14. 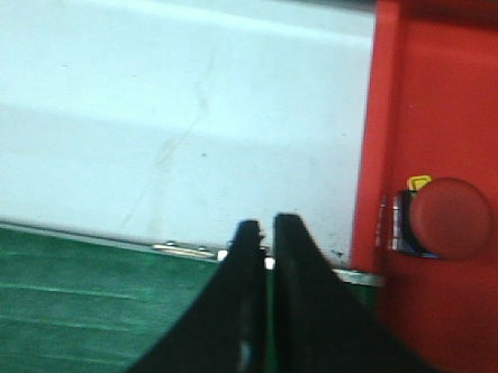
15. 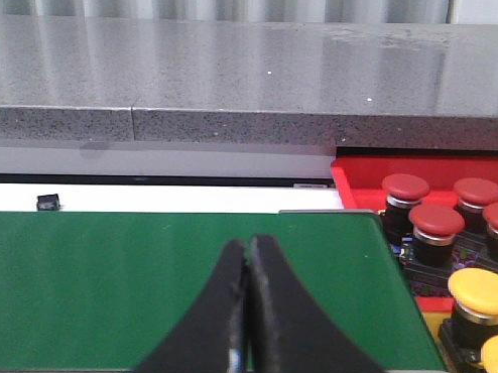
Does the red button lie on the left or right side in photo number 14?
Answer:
Right
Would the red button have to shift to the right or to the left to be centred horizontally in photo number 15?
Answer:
Left
